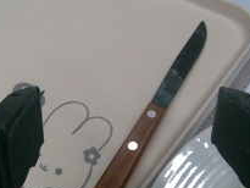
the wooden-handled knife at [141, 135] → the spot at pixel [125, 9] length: 14.1 cm
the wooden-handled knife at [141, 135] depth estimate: 17.2 cm
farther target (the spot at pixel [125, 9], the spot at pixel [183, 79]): the spot at pixel [125, 9]
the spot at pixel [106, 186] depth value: 15.2 cm
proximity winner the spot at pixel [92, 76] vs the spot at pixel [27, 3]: the spot at pixel [92, 76]
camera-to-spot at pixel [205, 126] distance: 18.7 cm
